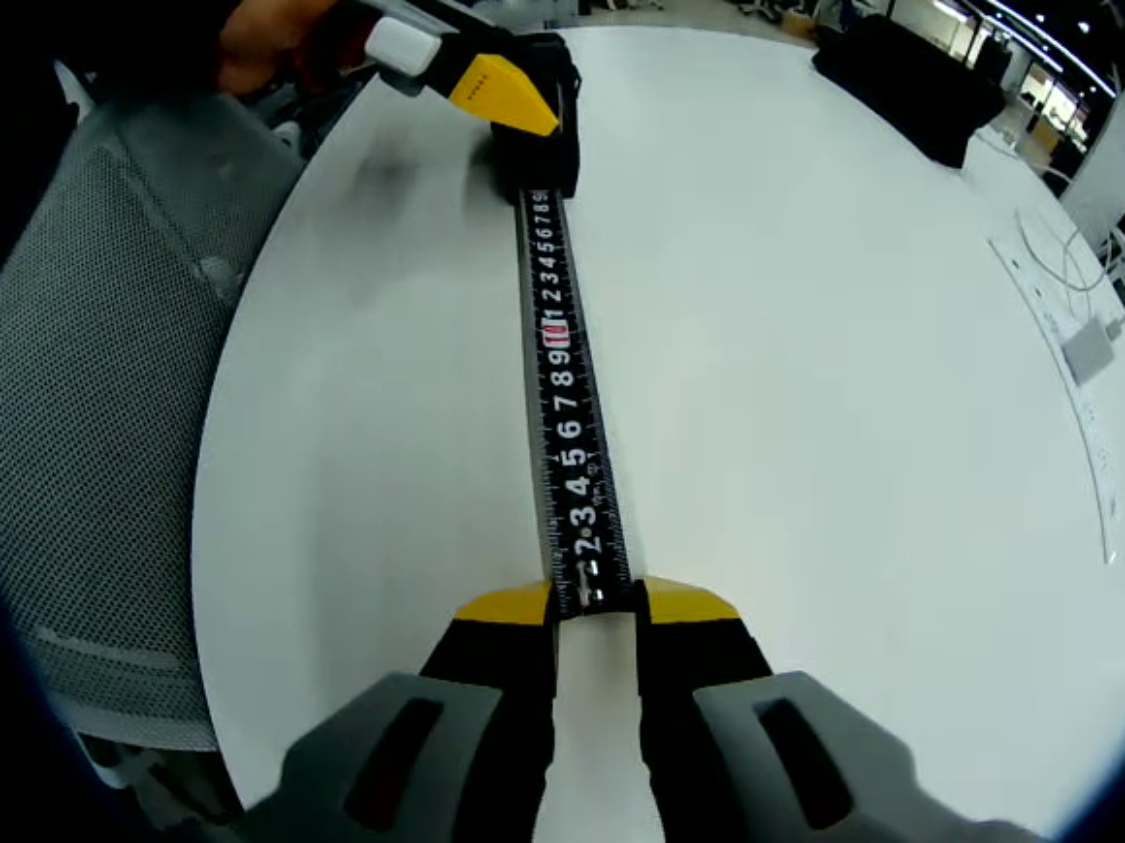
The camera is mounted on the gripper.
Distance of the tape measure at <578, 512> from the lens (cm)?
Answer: approximately 12.0 centimeters
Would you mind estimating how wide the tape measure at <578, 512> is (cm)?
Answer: approximately 2.3 centimeters
